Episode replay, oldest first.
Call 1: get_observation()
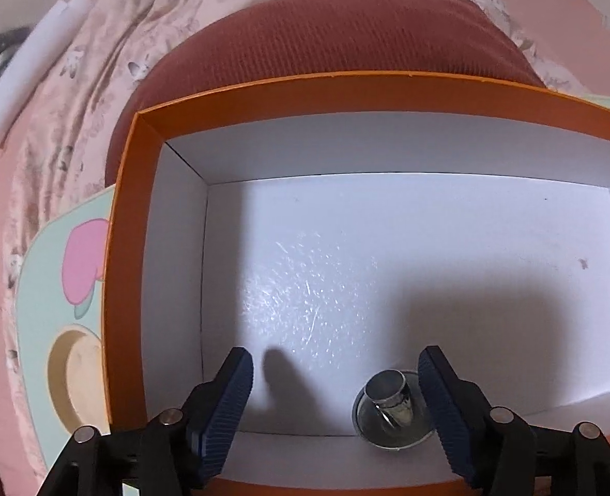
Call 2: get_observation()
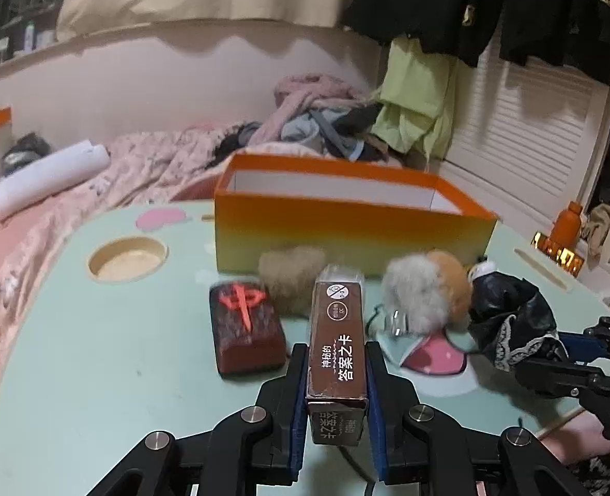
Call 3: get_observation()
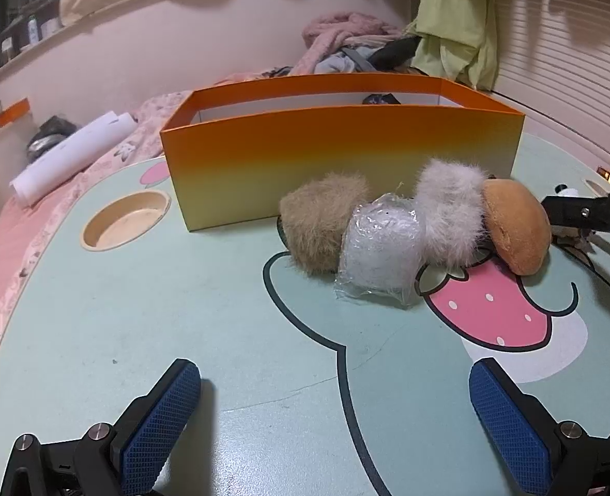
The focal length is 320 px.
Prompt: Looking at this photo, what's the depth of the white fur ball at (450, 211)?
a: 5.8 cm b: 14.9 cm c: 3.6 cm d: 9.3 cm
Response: b: 14.9 cm

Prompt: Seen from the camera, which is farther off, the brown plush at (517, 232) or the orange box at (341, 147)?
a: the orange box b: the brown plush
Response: a: the orange box

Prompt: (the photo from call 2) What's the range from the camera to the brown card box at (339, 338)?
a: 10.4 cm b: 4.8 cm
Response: a: 10.4 cm

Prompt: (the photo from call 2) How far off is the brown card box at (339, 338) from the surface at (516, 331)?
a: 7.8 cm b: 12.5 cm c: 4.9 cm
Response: b: 12.5 cm

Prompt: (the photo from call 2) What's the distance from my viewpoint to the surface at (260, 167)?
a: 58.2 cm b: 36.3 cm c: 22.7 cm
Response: b: 36.3 cm

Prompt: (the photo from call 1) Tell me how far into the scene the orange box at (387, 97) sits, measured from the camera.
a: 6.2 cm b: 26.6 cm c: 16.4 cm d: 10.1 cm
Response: d: 10.1 cm

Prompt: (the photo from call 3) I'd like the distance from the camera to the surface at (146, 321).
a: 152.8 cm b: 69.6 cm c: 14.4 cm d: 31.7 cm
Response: c: 14.4 cm

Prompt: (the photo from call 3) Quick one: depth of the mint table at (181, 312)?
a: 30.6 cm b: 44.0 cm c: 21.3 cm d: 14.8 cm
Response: d: 14.8 cm

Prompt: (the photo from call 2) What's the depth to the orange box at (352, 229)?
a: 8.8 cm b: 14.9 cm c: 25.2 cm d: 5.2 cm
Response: c: 25.2 cm

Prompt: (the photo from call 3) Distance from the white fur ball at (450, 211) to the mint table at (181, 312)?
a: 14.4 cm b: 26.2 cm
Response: a: 14.4 cm

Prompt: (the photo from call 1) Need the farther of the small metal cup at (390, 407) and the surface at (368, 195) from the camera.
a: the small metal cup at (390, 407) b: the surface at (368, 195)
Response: b: the surface at (368, 195)

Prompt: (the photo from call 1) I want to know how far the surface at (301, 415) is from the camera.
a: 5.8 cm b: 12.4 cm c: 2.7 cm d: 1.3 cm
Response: b: 12.4 cm

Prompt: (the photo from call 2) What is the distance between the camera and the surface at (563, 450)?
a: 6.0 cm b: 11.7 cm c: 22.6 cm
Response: b: 11.7 cm

